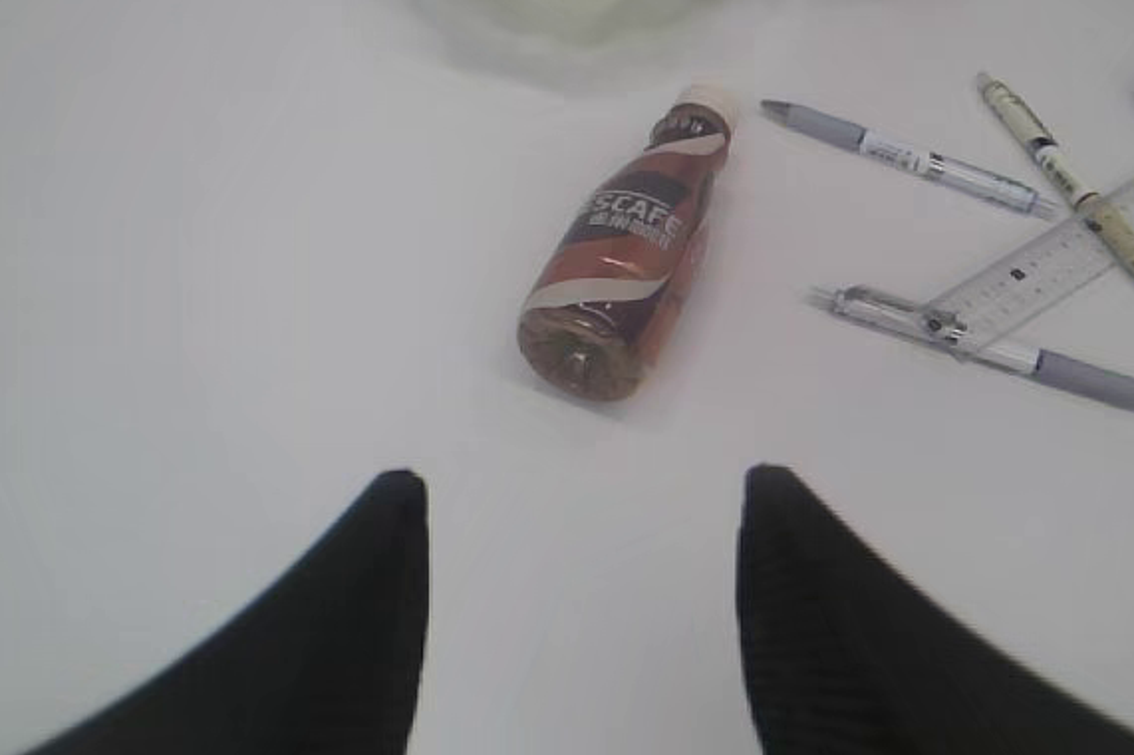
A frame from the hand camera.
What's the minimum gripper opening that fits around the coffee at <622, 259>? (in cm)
About 5.6 centimeters, judging by the image.
